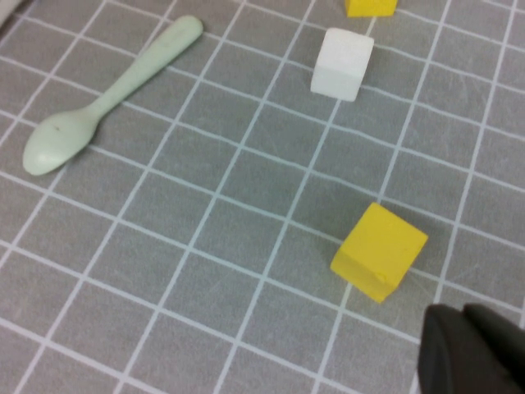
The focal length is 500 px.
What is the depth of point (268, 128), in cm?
33.2
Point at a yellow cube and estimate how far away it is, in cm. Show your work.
Location: (383, 245)
Edges: (356, 286), (400, 219)
Apparent size = √((400 - 356)² + (286 - 219)²) = 80 px
Physical size ≈ 4.6 cm
Distance from the camera = focal length × physical size / apparent size = 500 × 4.6 / 80 = 28.8 cm
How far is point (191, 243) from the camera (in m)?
0.30
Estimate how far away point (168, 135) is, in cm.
32.8
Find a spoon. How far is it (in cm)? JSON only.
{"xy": [62, 135], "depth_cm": 30.7}
